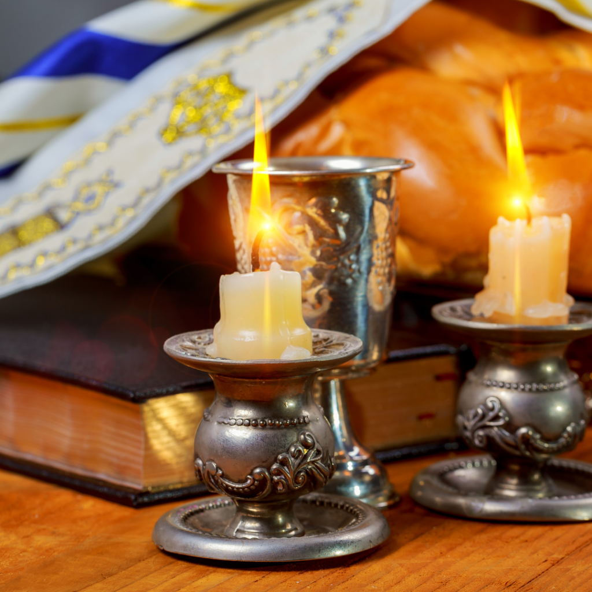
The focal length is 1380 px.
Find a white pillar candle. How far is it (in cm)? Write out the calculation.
Location: (526, 273)
Edge pixels: (513, 322), (543, 216)
Apparent size = sqrt((543 - 513)^2 + (322 - 216)^2) = 110 px
Actual size: about 4.0 cm
Distance from the camera = focal length * actual size / apparent size = 1380 * 4.0 / 110 = 50.2 cm
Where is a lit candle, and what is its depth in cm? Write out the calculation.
Location: (261, 292)
Edge pixels: (255, 99), (261, 358)
Apparent size = sqrt((261 - 255)^2 + (358 - 99)^2) = 259 px
Actual size: about 8.3 cm
Distance from the camera = focal length * actual size / apparent size = 1380 * 8.3 / 259 = 44.2 cm
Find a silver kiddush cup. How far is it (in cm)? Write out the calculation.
Location: (334, 274)
Edge pixels: (313, 158), (374, 504)
Apparent size = sqrt((374 - 313)^2 + (504 - 158)^2) = 351 px
Actual size: about 12.9 cm
Distance from the camera = focal length * actual size / apparent size = 1380 * 12.9 / 351 = 50.7 cm
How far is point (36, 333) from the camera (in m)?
0.600
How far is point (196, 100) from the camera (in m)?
0.642
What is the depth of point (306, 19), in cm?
65.3
